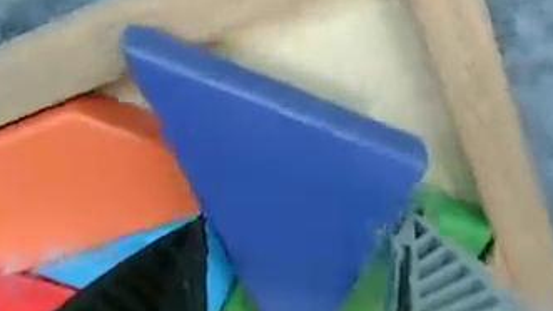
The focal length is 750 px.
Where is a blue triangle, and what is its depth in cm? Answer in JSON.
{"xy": [298, 178], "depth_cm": 11.1}
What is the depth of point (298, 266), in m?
0.120
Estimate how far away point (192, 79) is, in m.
0.105
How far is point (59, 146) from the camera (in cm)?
12.0
